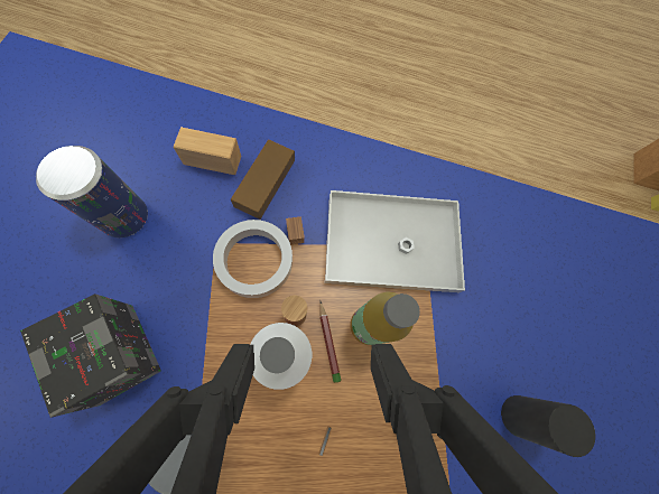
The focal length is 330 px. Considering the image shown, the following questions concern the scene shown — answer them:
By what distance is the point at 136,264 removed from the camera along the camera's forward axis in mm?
436

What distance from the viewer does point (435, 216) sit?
0.495 metres

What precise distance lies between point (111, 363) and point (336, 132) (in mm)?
432

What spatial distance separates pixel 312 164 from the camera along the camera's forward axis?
510 mm

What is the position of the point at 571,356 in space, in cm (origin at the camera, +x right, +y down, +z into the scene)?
(32.5, 14.9, 45.1)

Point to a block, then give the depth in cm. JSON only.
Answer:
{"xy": [295, 230], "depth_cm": 44.8}

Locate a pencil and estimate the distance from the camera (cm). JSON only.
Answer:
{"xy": [330, 345], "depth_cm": 41.5}

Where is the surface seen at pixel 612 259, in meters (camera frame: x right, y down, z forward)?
(0.421, 0.019, 0.504)

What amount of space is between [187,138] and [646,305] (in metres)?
0.692

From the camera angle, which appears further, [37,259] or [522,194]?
[522,194]

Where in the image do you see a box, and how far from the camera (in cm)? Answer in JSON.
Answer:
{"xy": [89, 354], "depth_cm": 32.0}

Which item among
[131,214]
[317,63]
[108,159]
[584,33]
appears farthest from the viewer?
[584,33]

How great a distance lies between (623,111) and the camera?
1448 millimetres

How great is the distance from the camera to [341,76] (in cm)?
137.5

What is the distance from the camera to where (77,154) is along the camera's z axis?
348 millimetres

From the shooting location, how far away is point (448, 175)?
52.6 centimetres

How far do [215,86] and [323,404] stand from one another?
130.1cm

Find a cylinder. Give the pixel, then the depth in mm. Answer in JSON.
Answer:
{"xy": [294, 310], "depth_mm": 367}

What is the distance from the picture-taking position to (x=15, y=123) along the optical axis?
487 millimetres

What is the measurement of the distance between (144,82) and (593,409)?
80.5 cm

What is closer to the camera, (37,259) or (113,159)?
(37,259)

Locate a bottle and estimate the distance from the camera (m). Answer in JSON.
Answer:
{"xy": [280, 355], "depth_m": 0.279}
